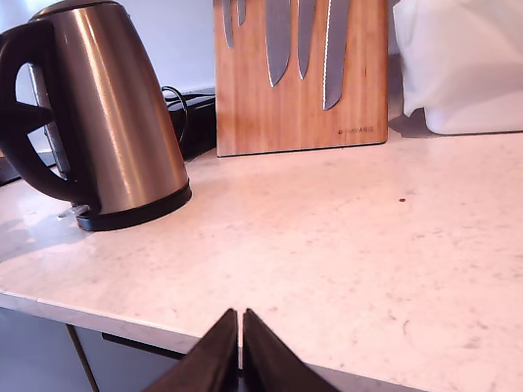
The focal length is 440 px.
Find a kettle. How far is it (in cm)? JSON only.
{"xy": [110, 132], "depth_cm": 48.9}
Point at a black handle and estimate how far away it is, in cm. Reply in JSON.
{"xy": [28, 42], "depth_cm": 44.1}
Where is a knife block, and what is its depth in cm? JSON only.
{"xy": [261, 118], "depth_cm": 72.2}
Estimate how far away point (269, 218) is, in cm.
45.5
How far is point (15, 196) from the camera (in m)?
0.833
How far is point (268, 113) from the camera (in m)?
0.714
